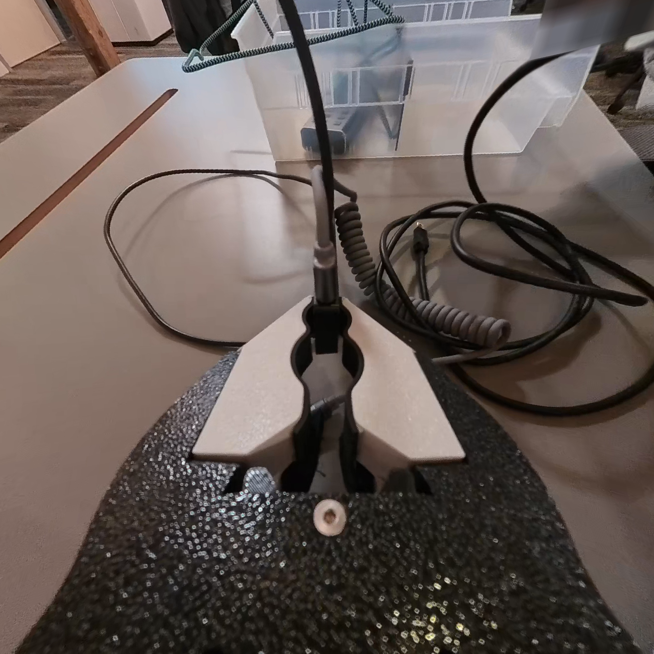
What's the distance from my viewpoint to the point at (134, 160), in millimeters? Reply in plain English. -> Maybe 326mm.
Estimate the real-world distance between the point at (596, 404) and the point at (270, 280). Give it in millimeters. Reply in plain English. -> Just about 217mm.
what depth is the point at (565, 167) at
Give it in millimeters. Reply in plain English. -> 273mm from the camera.
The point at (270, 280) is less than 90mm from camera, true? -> no
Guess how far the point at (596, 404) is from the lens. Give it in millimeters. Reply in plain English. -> Looks like 149mm.
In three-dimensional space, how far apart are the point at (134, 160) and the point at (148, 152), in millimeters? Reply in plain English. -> Somewhere around 20mm.
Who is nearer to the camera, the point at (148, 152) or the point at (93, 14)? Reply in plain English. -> The point at (148, 152), I think.
